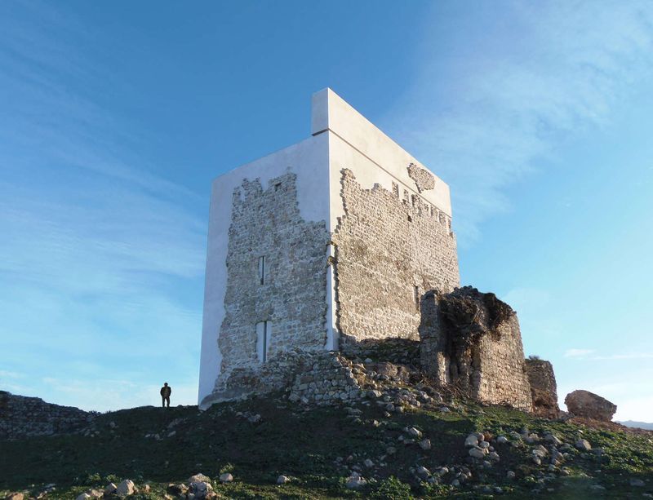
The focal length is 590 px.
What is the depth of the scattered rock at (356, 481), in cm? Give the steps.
Edge pixels: (345, 481), (366, 481)
Physical size ≈ 34.1 cm
Apparent size = 366 - 345 = 21 px
Distance = focal length · physical size / apparent size = 590 · 34.1 / 21 = 958.0 cm
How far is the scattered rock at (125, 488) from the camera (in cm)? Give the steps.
Edge pixels: (116, 488), (134, 488)
Physical size ≈ 27.8 cm
Apparent size = 134 - 116 = 18 px
Distance = focal length · physical size / apparent size = 590 · 27.8 / 18 = 911.2 cm
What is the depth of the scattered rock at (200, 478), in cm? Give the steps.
Edge pixels: (187, 480), (210, 479)
Physical size ≈ 36.7 cm
Apparent size = √((210 - 187)² + (480 - 479)²) = 23 px
Distance = focal length · physical size / apparent size = 590 · 36.7 / 23 = 941.4 cm
